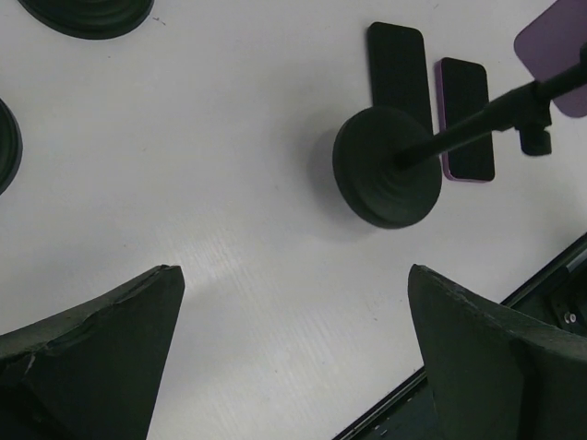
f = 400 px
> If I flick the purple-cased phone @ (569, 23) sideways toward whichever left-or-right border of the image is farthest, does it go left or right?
Left
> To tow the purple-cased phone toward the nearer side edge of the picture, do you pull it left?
No
